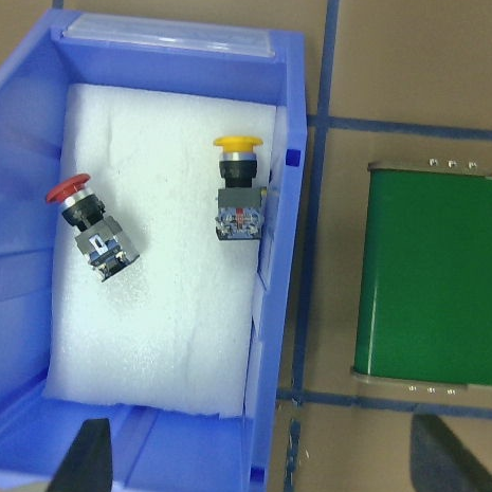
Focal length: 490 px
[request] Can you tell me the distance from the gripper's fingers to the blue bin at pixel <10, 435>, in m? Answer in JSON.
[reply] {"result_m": 0.264}
